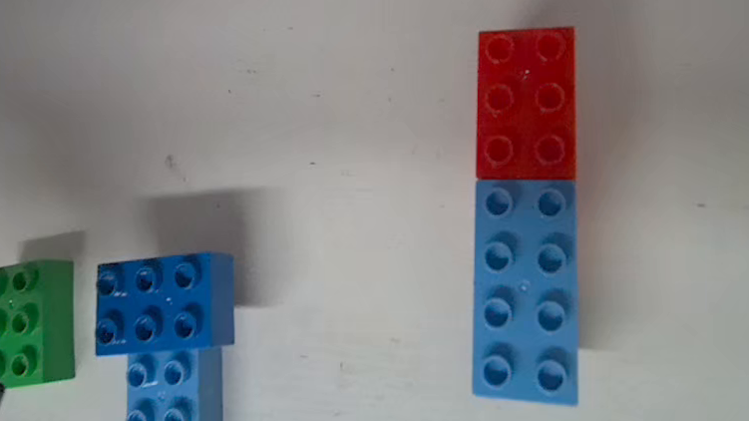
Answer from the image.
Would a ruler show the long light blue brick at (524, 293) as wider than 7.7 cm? No.
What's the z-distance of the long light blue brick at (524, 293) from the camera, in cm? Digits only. 20.8
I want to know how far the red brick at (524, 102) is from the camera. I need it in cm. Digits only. 22.1
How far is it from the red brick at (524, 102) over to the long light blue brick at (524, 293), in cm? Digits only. 5.7
